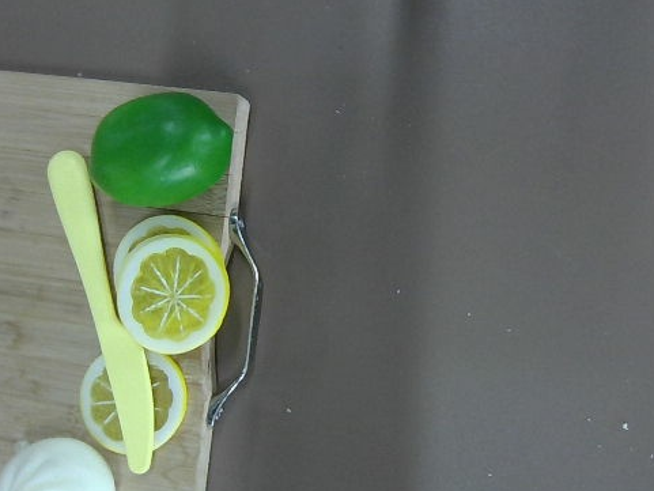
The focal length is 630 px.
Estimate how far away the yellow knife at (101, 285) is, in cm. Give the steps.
True span ≈ 16.8 cm
Edges: (63, 151), (150, 458)
Apparent span = √((150 - 63)² + (458 - 151)²) = 319 px
Distance = focal length × true span / apparent span = 630 × 16.8 / 319 = 33.2 cm
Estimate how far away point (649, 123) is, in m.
0.321
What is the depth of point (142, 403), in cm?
32.6
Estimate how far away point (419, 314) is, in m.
0.335
